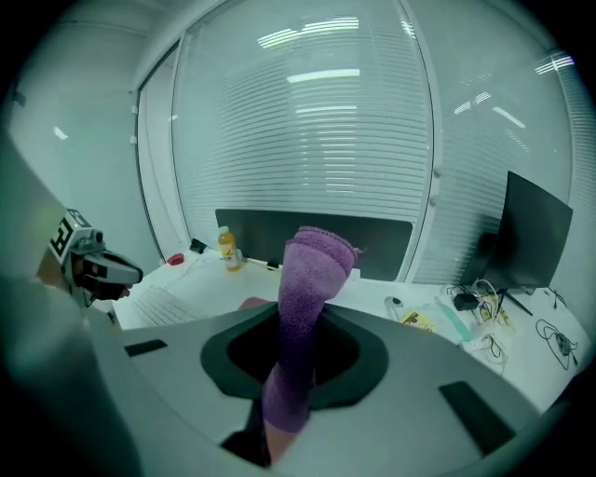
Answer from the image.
Which is the closer of the two, the point at column 359, row 129 or the point at column 250, row 142? Answer: point at column 359, row 129
the camera and the point at column 271, row 244 less than 1000 millimeters apart? Answer: yes
Can you tell me whether the point at column 350, row 124 or the point at column 189, row 179 is closer to the camera? Answer: point at column 350, row 124
Quick one: depth of the point at column 186, row 136 in millimeters? Leave out the unit. Answer: 536
How far does the camera sit from the point at column 201, row 164 in millimeters? Leave out the unit. Answer: 573
